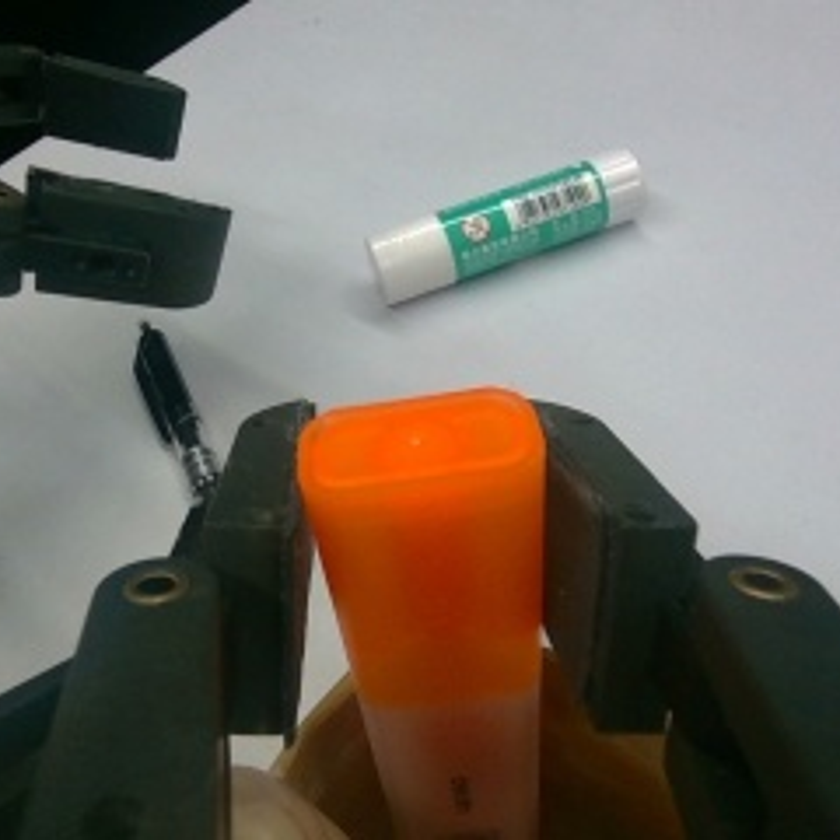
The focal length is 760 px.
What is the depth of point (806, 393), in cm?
21.4
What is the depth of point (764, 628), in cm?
6.2
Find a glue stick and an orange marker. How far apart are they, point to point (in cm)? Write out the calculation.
Glue stick: pixel (565, 204), depth ~ 25.7 cm
Orange marker: pixel (449, 516), depth ~ 6.9 cm
Gap in the image plane ~ 10.3 cm
Depth gap = 25.7 - 6.9 = 18.8 cm
Distance = sqrt(gap in the image plane**2 + depth gap**2) = sqrt(10.3**2 + 18.8**2) = 21.4 cm
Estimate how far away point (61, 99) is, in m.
0.231
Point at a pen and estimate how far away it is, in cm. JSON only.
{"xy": [155, 372], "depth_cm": 27.3}
